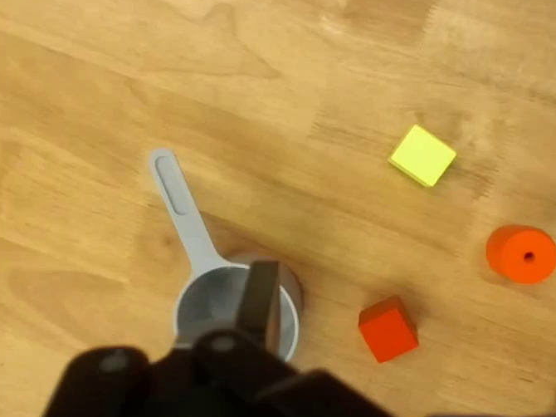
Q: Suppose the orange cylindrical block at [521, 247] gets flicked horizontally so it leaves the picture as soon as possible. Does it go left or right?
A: right
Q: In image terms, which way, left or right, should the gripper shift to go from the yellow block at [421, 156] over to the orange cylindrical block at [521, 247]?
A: right
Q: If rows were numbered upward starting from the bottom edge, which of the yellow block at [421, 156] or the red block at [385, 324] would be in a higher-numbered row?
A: the yellow block
